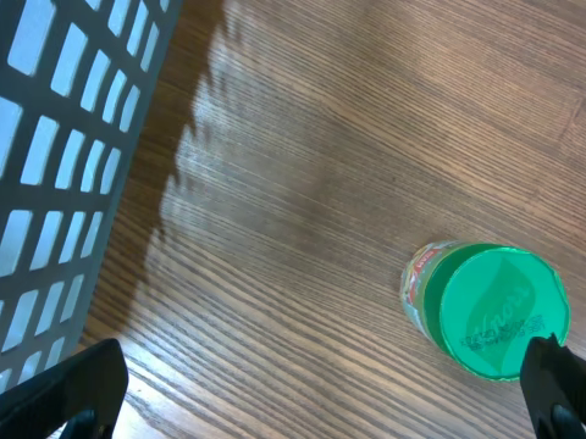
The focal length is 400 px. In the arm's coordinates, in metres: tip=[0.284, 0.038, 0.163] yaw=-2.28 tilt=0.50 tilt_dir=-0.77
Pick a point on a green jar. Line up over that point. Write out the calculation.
Green jar: pixel (484, 296)
Spot straight below the gripper: (314, 282)
Offset right in the image: about 0.081 m
Offset up in the image: about 0.002 m
Image right, in the arm's axes = (cos(yaw), sin(yaw)) = (cos(-2.28), sin(-2.28)) = (-0.651, -0.759)
Image up, in the arm's axes = (-sin(yaw), cos(yaw)) = (0.759, -0.651)
Move = offset right * image right + offset up * image up = 0.081 * (-0.651, -0.759) + 0.002 * (0.759, -0.651) = (-0.051, -0.063) m
Goal = tip + move = (0.284, 0.038) + (-0.051, -0.063) = (0.233, -0.025) m
Length of the move = sqrt((-0.051)^2 + (-0.063)^2) = 0.081 m
Already lined up (within 0.02 m)? 0.081 >= 0.02, so no
